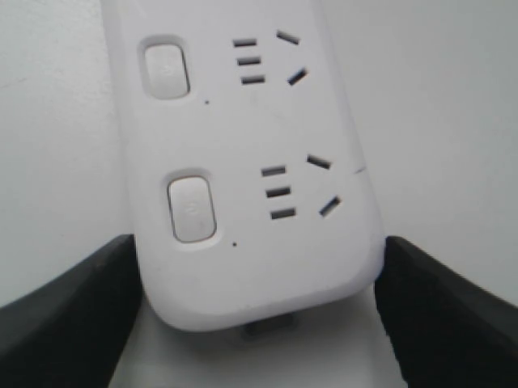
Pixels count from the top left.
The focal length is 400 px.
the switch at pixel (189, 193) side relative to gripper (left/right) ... Left
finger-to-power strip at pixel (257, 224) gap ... 3.0 centimeters
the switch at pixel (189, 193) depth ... 9.7 centimeters
